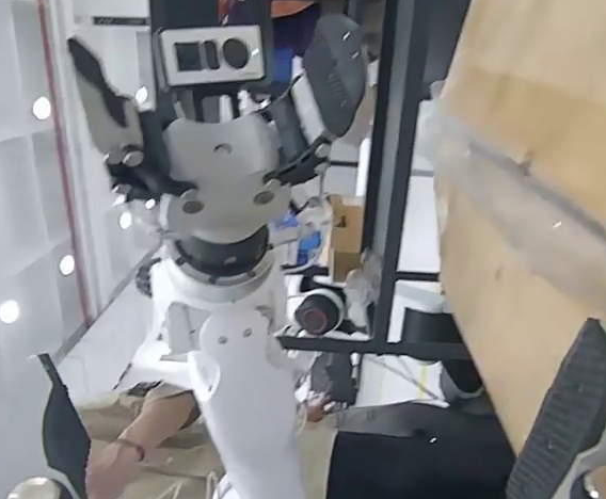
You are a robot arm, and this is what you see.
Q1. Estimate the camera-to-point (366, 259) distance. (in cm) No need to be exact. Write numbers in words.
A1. eighty-eight centimetres

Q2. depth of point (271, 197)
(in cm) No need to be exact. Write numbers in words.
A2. twenty-nine centimetres

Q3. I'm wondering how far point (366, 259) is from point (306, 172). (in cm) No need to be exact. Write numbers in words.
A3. sixty-two centimetres

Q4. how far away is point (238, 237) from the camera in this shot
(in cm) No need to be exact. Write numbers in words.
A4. thirty-one centimetres

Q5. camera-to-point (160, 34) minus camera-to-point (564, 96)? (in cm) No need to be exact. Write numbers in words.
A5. fifteen centimetres

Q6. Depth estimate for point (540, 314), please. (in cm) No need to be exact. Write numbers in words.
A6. twenty centimetres

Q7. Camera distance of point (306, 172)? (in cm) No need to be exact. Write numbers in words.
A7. twenty-eight centimetres

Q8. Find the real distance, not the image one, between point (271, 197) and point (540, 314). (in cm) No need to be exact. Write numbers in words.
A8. sixteen centimetres

